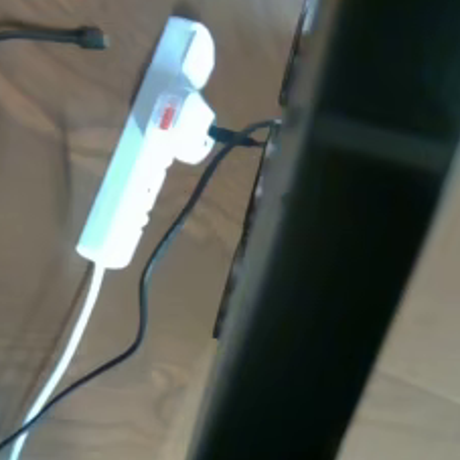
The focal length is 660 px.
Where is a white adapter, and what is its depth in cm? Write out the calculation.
Position in the image: (173, 116)
Edge pixels: (115, 269), (208, 33)
Apparent size = √((208 - 115)² + (269 - 33)²) = 254 px
Actual size ≈ 20.4 cm
Depth = focal length × actual size / apparent size = 660 × 20.4 / 254 = 53.0 cm
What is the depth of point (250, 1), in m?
0.635
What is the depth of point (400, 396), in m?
0.836
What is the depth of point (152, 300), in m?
0.714
